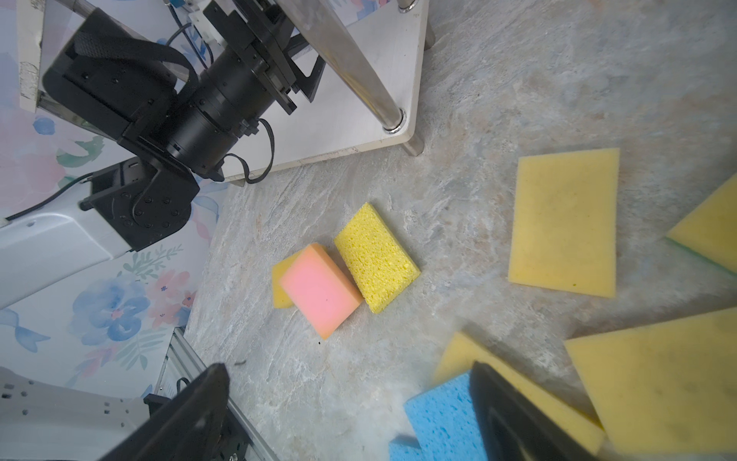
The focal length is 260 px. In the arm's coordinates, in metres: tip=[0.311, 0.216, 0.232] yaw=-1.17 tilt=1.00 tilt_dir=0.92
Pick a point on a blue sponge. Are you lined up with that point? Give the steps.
Blue sponge: pixel (441, 415)
Going straight down, the gripper lands at: (478, 347)
Gap right in the image ~ -0.033 m
Gap up in the image ~ -0.051 m
Image right, in the arm's axes = (cos(yaw), sin(yaw)) = (cos(-1.17), sin(-1.17)) = (0.390, -0.921)
Image up, in the arm's axes = (-sin(yaw), cos(yaw)) = (0.921, 0.390)
Move = gap right * image right + gap up * image up = -0.033 * (0.390, -0.921) + (-0.051) * (0.921, 0.390) = (-0.060, 0.011) m
Goal = tip + move = (0.311, 0.216) + (-0.060, 0.011) = (0.251, 0.227) m
Length of the move = sqrt((-0.060)**2 + 0.011**2) = 0.061 m
Lined up (within 0.02 m)? 0.061 >= 0.02, so no
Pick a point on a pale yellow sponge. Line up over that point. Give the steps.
Pale yellow sponge: pixel (382, 267)
Going straight down, the gripper lands at: (478, 347)
Gap right in the image ~ -0.096 m
Gap up in the image ~ 0.086 m
Image right, in the arm's axes = (cos(yaw), sin(yaw)) = (cos(-1.17), sin(-1.17)) = (0.390, -0.921)
Image up, in the arm's axes = (-sin(yaw), cos(yaw)) = (0.921, 0.390)
Move = gap right * image right + gap up * image up = -0.096 * (0.390, -0.921) + 0.086 * (0.921, 0.390) = (0.042, 0.122) m
Goal = tip + move = (0.311, 0.216) + (0.042, 0.122) = (0.353, 0.338) m
Length of the move = sqrt(0.042**2 + 0.122**2) = 0.129 m
Lined up to begin with (within 0.02 m)? 0.129 >= 0.02, so no
